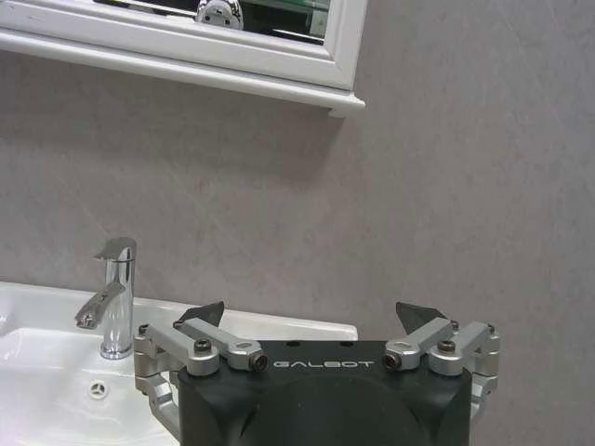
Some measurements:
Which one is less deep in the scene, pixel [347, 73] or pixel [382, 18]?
Pixel [347, 73].

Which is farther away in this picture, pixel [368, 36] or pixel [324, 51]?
Pixel [368, 36].

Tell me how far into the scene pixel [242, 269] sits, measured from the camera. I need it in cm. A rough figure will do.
65cm.

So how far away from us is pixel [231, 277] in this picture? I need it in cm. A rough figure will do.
65cm.

